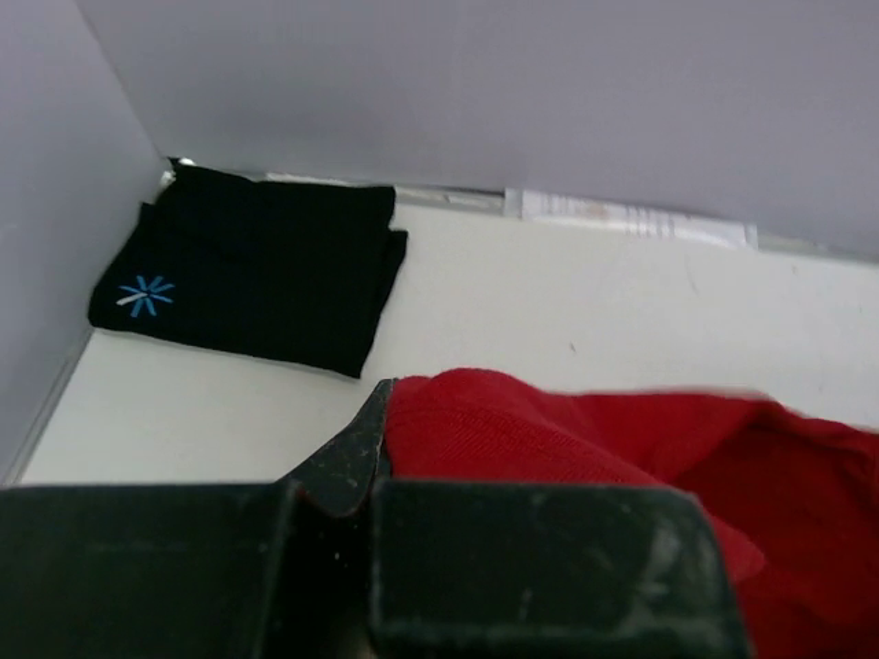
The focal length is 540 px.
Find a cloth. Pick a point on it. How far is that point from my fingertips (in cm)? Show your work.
Where the fingertips would meet: at (409, 395), depth ~ 14.9 cm
Cloth: at (272, 271), depth ~ 58.0 cm
Ahead = object depth - fingertip depth = 58.0 - 14.9 = 43.1 cm
Right of the fingertips ~ -16.3 cm
Down from the fingertips ~ -8.5 cm
Total distance = sqrt(ahead**2 + right**2 + down**2) = sqrt(43.1**2 + (-16.3)**2 + (-8.5)**2) = 46.9 cm
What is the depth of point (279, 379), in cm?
54.9
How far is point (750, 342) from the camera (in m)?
0.588
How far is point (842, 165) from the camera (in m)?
0.593
